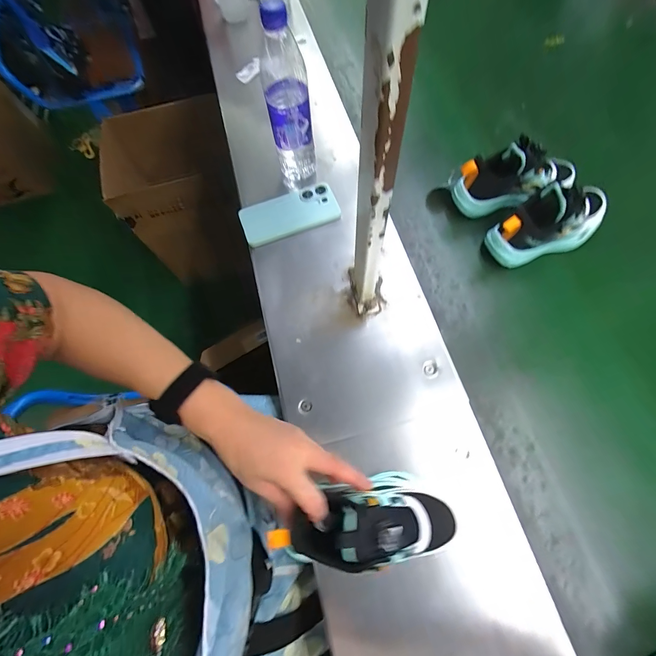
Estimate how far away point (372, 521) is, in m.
0.282
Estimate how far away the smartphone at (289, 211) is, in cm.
53.9
